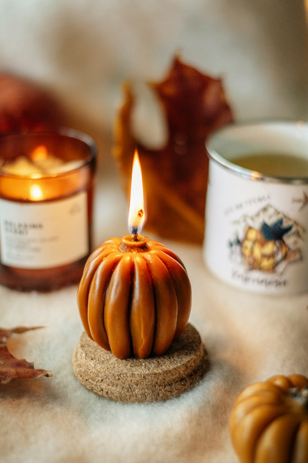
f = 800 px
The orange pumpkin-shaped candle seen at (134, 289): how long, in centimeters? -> Around 8.5 cm.
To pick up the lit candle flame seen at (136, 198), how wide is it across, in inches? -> Around 0.2 in.
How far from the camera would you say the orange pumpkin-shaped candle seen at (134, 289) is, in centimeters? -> Around 33.1 cm.
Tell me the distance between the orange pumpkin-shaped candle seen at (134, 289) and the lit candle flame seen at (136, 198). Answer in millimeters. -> Around 41 mm.
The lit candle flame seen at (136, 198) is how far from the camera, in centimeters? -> Around 34.6 cm.
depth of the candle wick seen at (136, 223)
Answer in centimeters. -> Around 33.8 cm.
